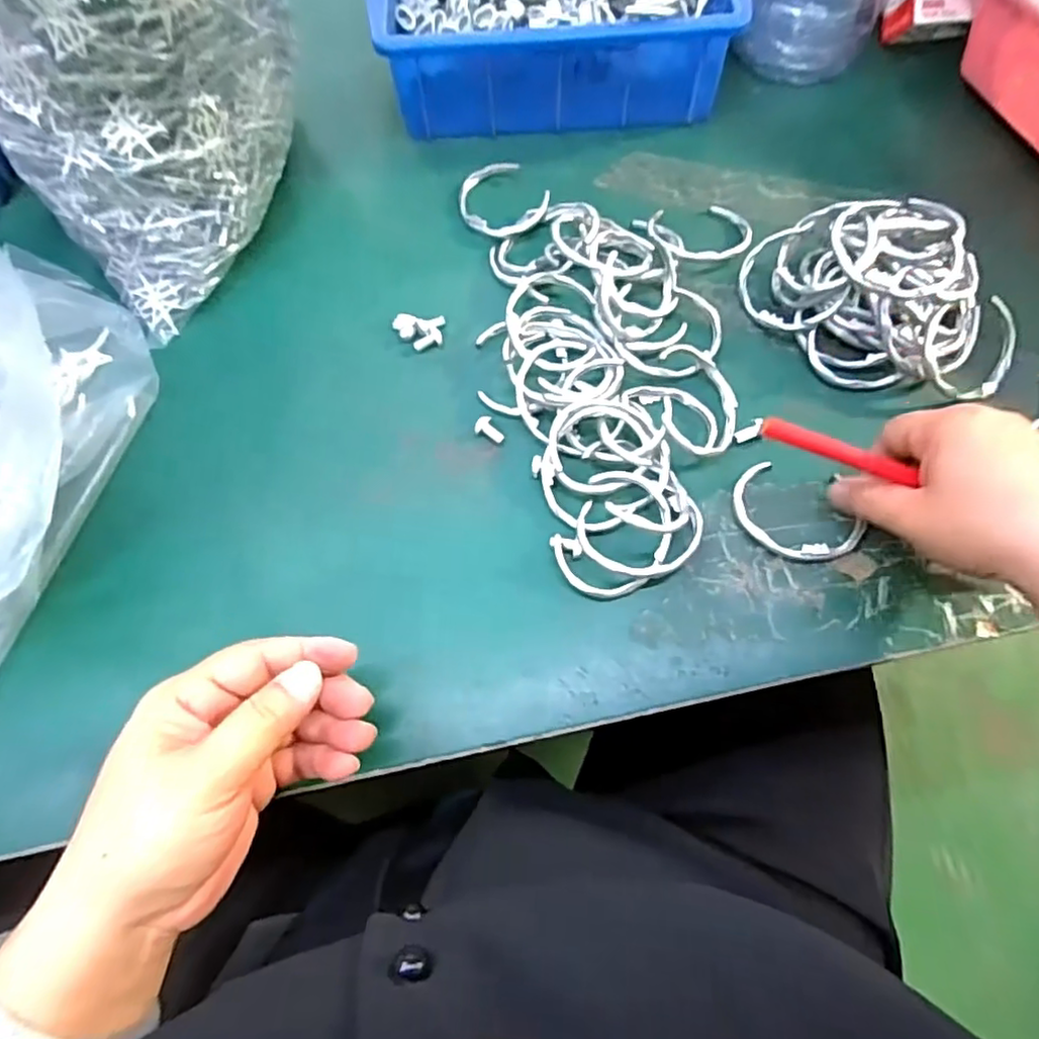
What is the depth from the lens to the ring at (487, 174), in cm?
43.7
